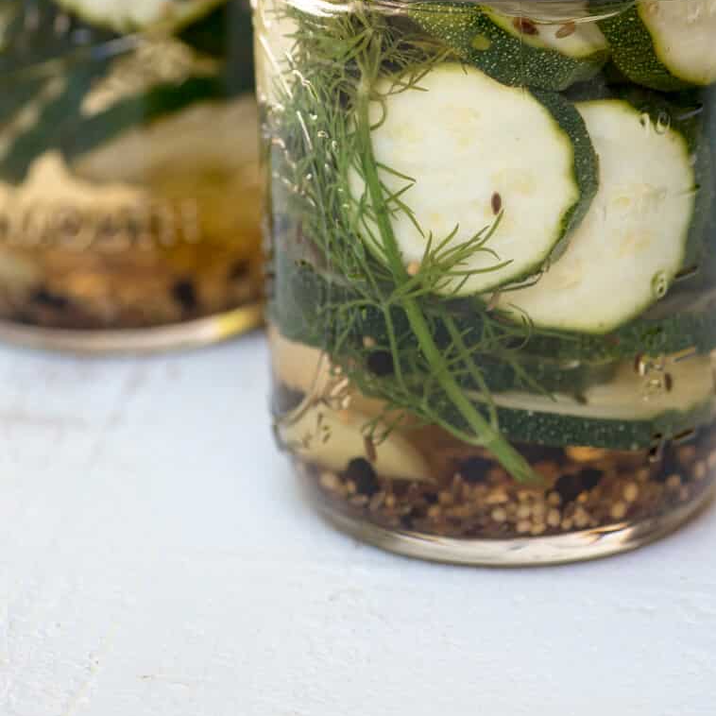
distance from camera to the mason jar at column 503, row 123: 531 millimetres
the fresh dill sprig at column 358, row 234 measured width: 39 millimetres
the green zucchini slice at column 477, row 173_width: 37 millimetres
